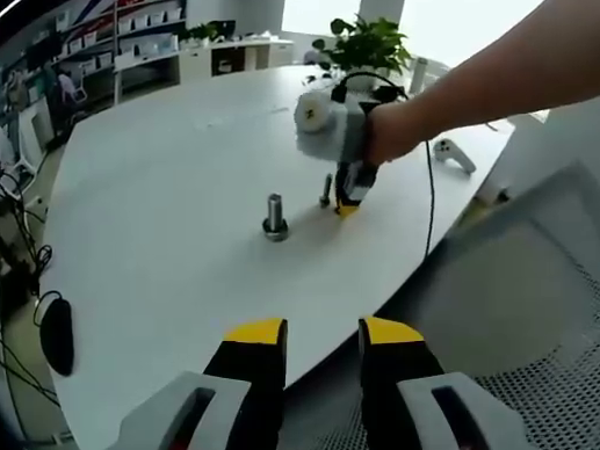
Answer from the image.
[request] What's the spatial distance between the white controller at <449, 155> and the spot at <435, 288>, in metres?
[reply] 0.423
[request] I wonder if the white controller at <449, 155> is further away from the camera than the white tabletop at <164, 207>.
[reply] Yes
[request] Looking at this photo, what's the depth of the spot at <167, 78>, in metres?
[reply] 3.620
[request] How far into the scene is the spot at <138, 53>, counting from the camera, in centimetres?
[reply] 321.4
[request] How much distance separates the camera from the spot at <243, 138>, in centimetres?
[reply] 56.3
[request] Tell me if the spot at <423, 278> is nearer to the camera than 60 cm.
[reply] Yes
